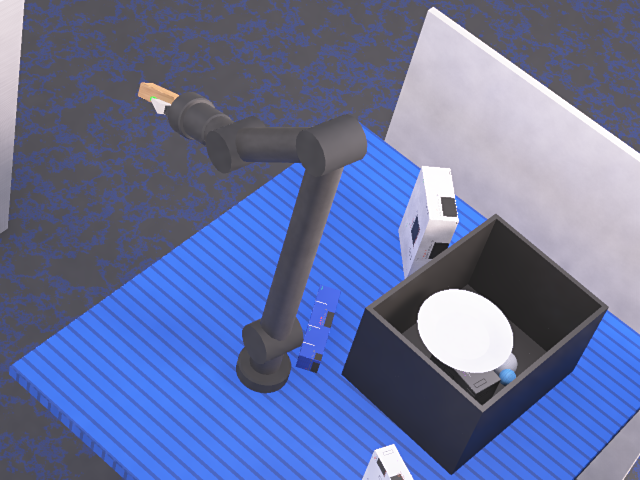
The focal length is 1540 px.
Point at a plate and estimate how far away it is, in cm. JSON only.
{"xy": [465, 331], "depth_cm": 300.4}
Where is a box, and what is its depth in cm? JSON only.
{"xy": [428, 219], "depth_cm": 311.6}
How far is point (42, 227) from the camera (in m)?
4.193
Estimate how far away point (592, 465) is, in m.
3.942
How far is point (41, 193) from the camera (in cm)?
427.0
